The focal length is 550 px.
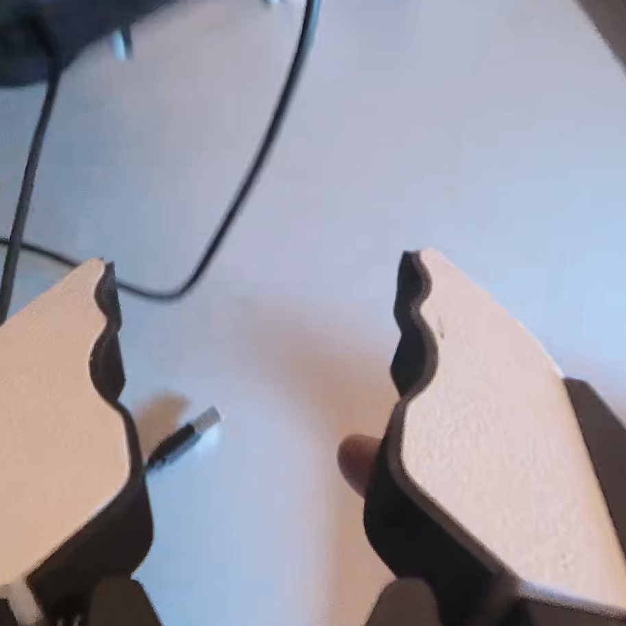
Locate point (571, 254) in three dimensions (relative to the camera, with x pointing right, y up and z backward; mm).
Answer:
(152, 36, -346)

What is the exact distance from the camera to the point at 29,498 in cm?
6.8

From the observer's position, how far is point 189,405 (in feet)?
0.83

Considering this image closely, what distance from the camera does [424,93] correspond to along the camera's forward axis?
0.39m

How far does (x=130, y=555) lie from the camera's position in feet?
0.24

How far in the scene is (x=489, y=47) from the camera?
1.400 ft

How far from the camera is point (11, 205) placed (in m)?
0.28

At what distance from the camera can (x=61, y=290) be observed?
0.11m

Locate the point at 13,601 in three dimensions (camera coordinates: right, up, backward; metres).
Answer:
(-0.033, -0.032, -0.059)

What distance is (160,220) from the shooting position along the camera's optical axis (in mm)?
296

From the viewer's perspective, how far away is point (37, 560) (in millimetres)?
61
